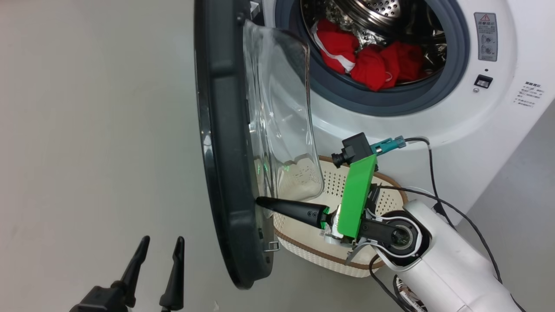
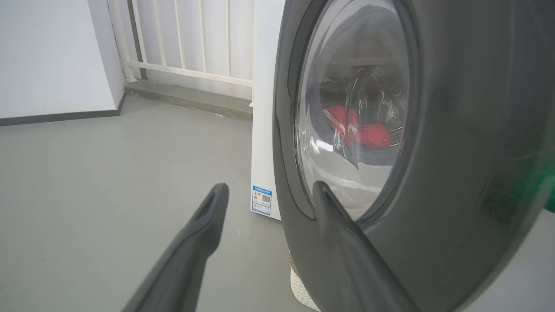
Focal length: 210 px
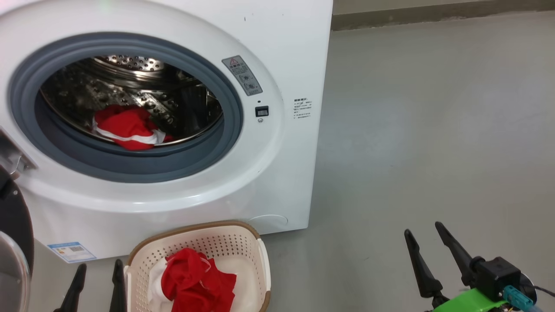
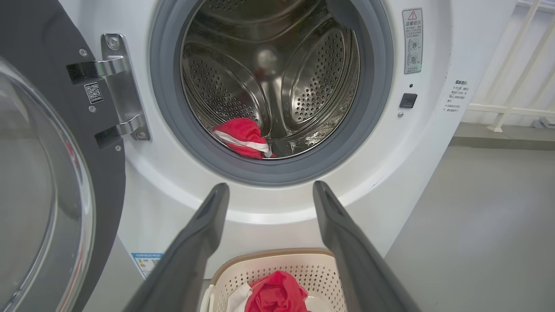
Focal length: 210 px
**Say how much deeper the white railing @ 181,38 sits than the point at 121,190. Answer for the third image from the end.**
~37.0 centimetres.

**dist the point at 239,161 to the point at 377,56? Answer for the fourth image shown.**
~27.8 centimetres.

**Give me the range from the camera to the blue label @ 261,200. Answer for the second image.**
~70.9 centimetres.

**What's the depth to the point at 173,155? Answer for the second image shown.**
~98.8 centimetres.

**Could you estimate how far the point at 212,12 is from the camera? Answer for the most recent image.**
~51.2 centimetres.

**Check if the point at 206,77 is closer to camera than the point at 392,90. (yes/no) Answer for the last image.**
No.

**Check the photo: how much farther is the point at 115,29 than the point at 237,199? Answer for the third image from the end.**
~39.9 centimetres.

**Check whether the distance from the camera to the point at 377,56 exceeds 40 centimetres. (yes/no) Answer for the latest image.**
No.

